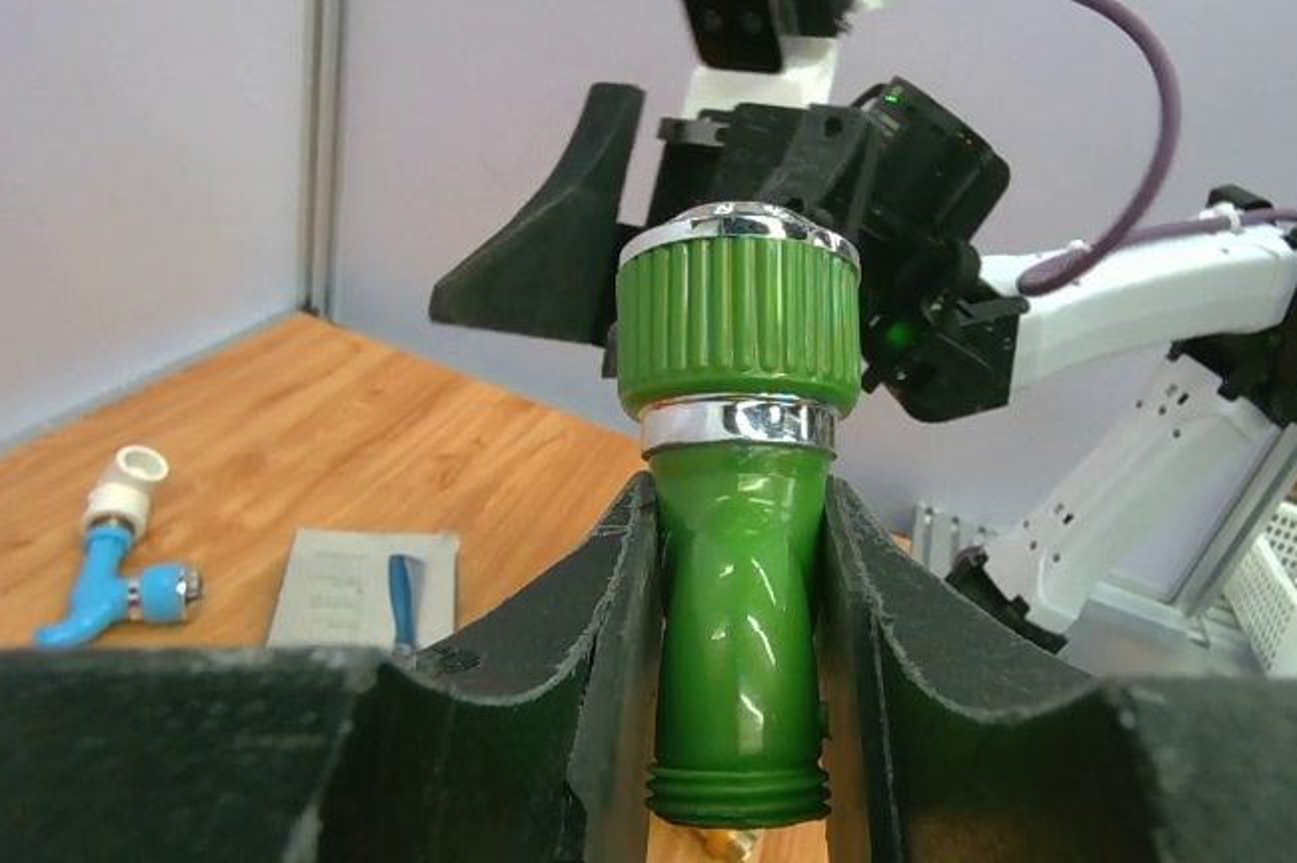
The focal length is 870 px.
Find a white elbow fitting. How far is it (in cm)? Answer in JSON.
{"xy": [120, 498], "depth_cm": 59.6}
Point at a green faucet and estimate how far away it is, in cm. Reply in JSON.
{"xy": [738, 274], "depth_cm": 11.9}
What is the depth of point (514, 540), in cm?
72.4
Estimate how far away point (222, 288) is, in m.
0.86
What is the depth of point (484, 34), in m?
0.84
